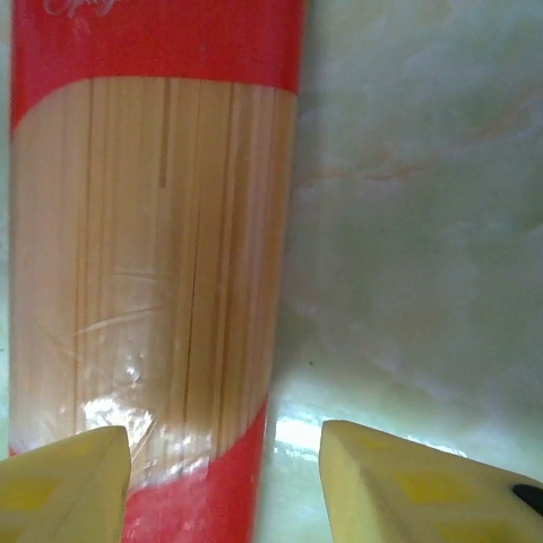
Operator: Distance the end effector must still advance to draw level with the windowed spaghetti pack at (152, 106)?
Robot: 4.5 centimetres
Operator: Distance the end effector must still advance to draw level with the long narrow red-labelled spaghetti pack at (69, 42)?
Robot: 5.6 centimetres
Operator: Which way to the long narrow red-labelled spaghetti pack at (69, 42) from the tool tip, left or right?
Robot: left
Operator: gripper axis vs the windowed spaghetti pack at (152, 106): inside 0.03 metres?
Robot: nope
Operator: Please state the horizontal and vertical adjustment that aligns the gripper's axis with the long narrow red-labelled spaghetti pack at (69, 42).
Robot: 3.9 centimetres left, then 7.9 centimetres up
